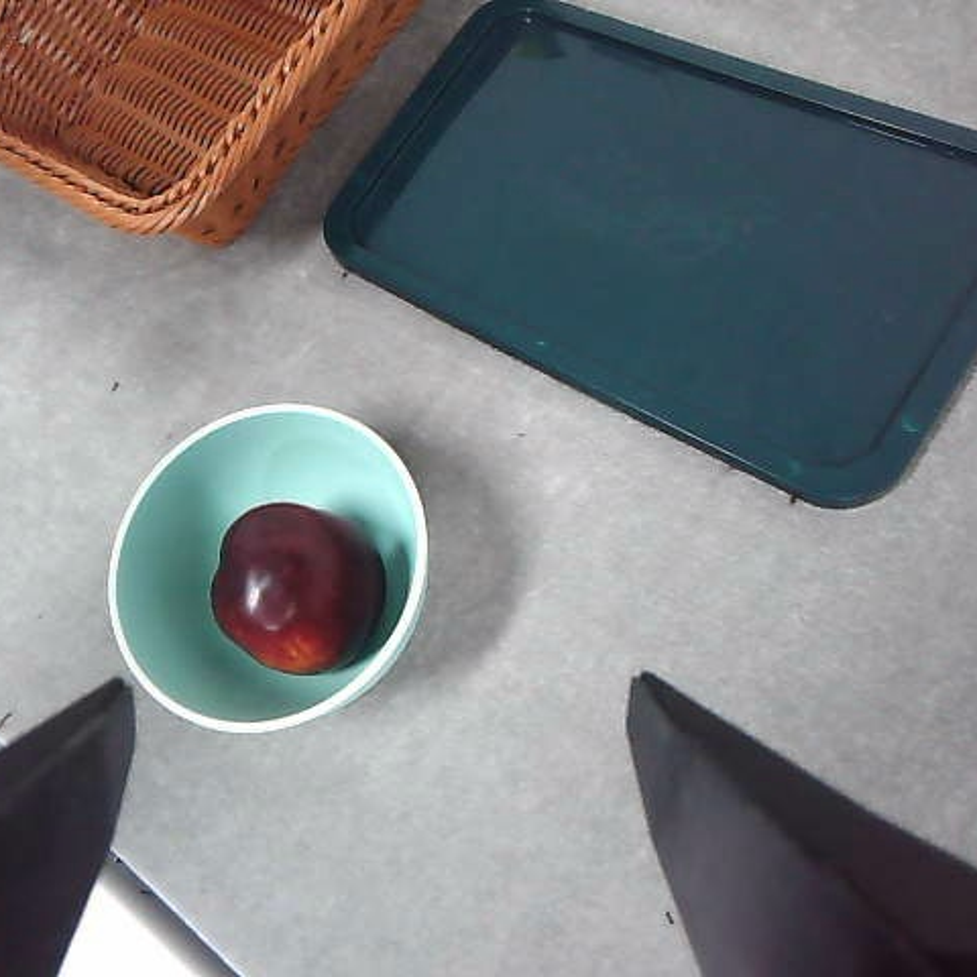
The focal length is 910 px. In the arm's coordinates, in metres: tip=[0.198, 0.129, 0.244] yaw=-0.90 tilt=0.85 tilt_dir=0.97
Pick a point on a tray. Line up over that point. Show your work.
Tray: at (756, 255)
Going straight down, the gripper lands at: (581, 835)
Gap right in the picture ~ 0.088 m
Gap up in the picture ~ 0.215 m
Picture right, in the arm's axes = (cos(yaw), sin(yaw)) = (cos(-0.90), sin(-0.90)) = (0.622, -0.783)
Picture up, in the arm's axes = (-sin(yaw), cos(yaw)) = (0.783, 0.622)
Move = gap right * picture right + gap up * picture up = 0.088 * (0.622, -0.783) + 0.215 * (0.783, 0.622) = (0.223, 0.065) m
New position = tip + move = (0.198, 0.129) + (0.223, 0.065) = (0.421, 0.194) m
Length of the move = sqrt(0.223**2 + 0.065**2) = 0.232 m
Lined up to begin with (within 0.02 m)? 0.232 >= 0.02, so no
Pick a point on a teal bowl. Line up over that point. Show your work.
Teal bowl: at (285, 452)
Going straight down, the gripper lands at: (581, 835)
Gap right in the picture ~ -0.100 m
Gap up in the picture ~ 0.142 m
Picture right, in the arm's axes = (cos(yaw), sin(yaw)) = (cos(-0.90), sin(-0.90)) = (0.622, -0.783)
Picture up, in the arm's axes = (-sin(yaw), cos(yaw)) = (0.783, 0.622)
Move = gap right * picture right + gap up * picture up = -0.100 * (0.622, -0.783) + 0.142 * (0.783, 0.622) = (0.049, 0.167) m
New position = tip + move = (0.198, 0.129) + (0.049, 0.167) = (0.247, 0.296) m
Length of the move = sqrt(0.049**2 + 0.167**2) = 0.174 m
Lined up to begin with (within 0.02 m)? 0.174 >= 0.02, so no
